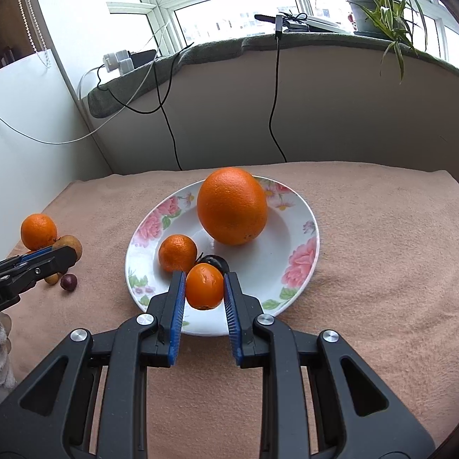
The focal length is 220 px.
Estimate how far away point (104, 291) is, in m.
0.222
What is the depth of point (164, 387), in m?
0.130
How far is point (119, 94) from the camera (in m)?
0.423
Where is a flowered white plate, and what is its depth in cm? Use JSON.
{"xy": [274, 267], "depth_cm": 17.5}
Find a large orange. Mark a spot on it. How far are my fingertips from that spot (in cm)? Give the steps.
Where the fingertips would meet: at (203, 283), depth ≈ 12.9 cm
Large orange: at (231, 200), depth ≈ 17.5 cm
Forward = object depth - fingertip depth = 17.5 - 12.9 = 4.6 cm
Right of the fingertips ≈ 2.3 cm
Down from the fingertips ≈ -5.5 cm
Distance = √(forward² + right² + down²) = √(4.6² + 2.3² + (-5.5)²) = 7.5 cm
